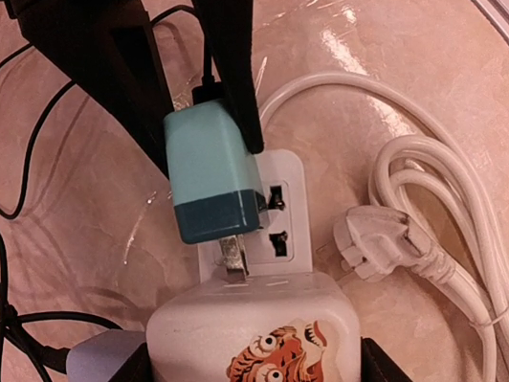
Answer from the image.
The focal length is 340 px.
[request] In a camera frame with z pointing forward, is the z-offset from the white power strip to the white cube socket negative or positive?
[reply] negative
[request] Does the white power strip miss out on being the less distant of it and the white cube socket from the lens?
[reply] yes
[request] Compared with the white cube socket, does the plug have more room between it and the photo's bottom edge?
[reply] yes
